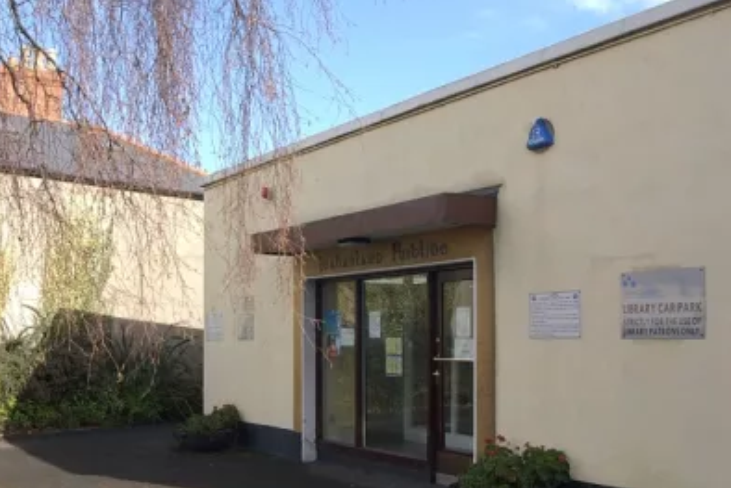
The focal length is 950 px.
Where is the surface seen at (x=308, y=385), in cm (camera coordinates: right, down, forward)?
(-69, 173, 1156)

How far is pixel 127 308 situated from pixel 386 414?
214 inches

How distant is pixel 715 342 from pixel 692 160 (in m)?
1.37

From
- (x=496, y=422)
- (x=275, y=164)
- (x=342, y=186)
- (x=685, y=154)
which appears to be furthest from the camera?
(x=342, y=186)

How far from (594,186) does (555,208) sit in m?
0.47

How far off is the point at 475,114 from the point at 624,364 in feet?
9.65

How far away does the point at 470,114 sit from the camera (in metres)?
9.25

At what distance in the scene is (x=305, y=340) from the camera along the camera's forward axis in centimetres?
1158

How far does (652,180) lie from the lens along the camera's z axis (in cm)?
743

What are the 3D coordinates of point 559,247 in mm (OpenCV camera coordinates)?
(1674, 35, 8182)

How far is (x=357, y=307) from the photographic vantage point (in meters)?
11.1

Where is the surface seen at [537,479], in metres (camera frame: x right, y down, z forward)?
(1.42, 1.94, 7.71)

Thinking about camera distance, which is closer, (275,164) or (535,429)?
(275,164)

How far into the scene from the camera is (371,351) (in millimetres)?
10969

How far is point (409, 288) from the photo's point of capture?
10.3 m

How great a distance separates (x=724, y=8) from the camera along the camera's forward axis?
699 centimetres

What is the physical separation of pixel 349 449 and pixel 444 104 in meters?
4.23

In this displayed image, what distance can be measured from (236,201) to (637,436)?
13.3 ft

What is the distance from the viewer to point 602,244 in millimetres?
7775

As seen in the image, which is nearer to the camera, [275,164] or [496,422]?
[275,164]

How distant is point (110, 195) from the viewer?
15.9 ft

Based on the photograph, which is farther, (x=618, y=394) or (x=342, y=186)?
(x=342, y=186)

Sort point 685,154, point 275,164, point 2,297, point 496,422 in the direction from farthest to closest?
1. point 2,297
2. point 496,422
3. point 685,154
4. point 275,164
